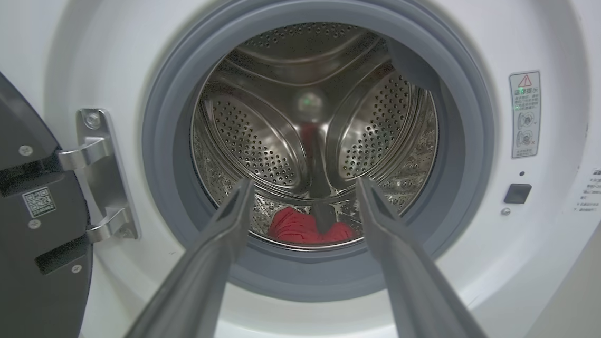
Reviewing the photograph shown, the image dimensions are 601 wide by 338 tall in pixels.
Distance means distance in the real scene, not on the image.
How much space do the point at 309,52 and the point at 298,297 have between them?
0.480m

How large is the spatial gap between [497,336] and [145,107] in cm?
50.9

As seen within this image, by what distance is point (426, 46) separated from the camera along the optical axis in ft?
0.663

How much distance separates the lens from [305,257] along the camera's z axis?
1.262 feet

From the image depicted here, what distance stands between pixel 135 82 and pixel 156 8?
0.064 metres

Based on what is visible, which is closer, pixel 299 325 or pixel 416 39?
pixel 416 39

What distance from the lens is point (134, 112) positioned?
23.9 centimetres

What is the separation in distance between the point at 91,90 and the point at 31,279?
165 millimetres

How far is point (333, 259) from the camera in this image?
37.4 centimetres

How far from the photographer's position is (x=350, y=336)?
0.356m

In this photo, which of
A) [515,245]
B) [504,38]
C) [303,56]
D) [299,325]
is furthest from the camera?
[303,56]

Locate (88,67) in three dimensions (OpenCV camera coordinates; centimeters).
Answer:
(-18.0, -8.7, 22.2)

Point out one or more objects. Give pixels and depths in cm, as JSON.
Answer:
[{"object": "steel drum", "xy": [270, 145], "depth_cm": 67.8}]

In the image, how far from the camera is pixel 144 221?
290 millimetres

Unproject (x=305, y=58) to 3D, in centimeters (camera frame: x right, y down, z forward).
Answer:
(1.0, -24.2, 56.9)

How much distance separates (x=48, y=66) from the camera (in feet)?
0.676

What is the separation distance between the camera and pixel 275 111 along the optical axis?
627mm

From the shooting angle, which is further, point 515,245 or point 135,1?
point 515,245
